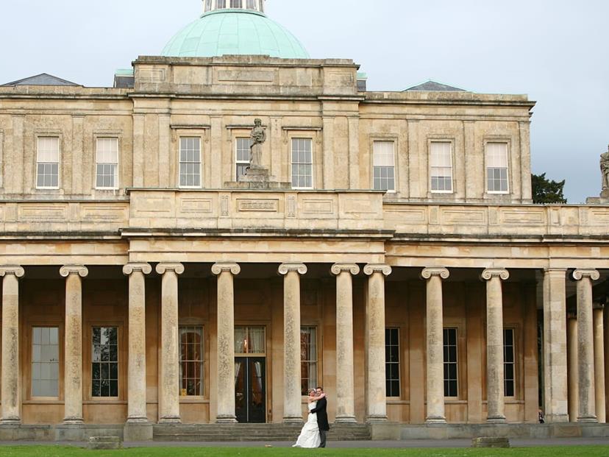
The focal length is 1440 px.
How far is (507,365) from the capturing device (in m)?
56.0

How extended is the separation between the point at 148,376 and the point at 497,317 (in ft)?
42.1

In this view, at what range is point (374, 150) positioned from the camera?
56060 mm

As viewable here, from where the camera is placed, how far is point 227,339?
48.4m

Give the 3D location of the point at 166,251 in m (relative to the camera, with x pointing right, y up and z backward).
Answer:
(-4.66, -0.77, -48.61)

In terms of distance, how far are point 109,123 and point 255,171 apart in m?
7.90

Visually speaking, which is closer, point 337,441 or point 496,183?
point 337,441

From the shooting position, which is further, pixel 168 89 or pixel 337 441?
pixel 168 89

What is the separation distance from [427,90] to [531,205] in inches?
348

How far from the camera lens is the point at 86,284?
5380cm

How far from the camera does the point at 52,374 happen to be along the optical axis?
5358cm

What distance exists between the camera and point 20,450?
35.8 metres

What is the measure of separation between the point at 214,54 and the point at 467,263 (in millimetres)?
14477

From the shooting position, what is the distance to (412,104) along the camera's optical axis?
56381 millimetres

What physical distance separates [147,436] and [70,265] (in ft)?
21.8

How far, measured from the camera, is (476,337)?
55099 millimetres

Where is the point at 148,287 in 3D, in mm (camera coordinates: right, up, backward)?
(-5758, -2178, -53241)

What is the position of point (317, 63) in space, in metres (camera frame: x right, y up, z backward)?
(0.49, 6.30, -55.16)

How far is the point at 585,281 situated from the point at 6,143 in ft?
72.7

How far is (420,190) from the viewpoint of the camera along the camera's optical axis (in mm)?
56139
